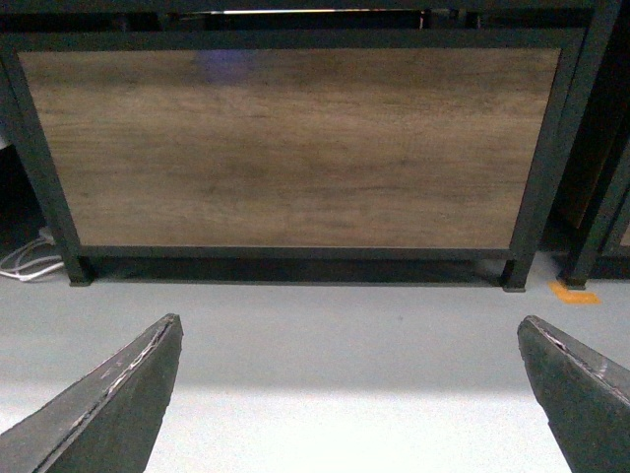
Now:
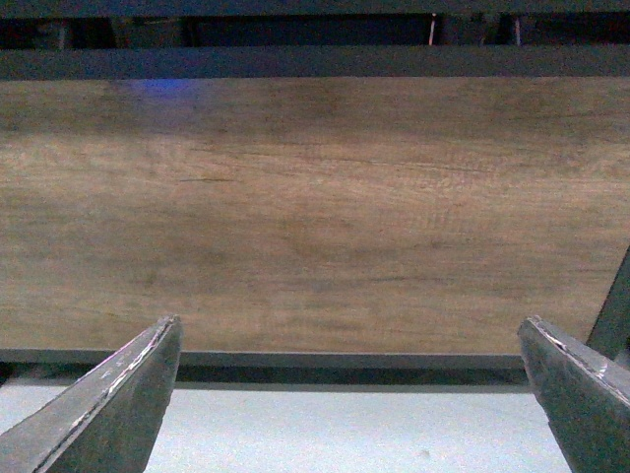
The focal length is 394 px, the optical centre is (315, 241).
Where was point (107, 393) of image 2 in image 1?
on the gripper
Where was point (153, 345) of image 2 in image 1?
on the gripper
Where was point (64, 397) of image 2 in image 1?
on the gripper
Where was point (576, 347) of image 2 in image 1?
on the gripper
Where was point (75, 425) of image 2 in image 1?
on the gripper
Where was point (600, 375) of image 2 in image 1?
on the gripper
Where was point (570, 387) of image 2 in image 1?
on the gripper
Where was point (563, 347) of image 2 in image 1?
on the gripper
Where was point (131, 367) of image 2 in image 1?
on the gripper
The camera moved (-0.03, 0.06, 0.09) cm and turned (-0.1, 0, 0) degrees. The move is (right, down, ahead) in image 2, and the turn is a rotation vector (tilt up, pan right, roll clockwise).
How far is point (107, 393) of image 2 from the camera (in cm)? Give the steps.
In image 1: it moves with the camera, so can't triangulate
Depth ≈ 7.0 cm
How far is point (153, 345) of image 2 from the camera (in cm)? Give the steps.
In image 1: it moves with the camera, so can't triangulate
Depth ≈ 8.4 cm
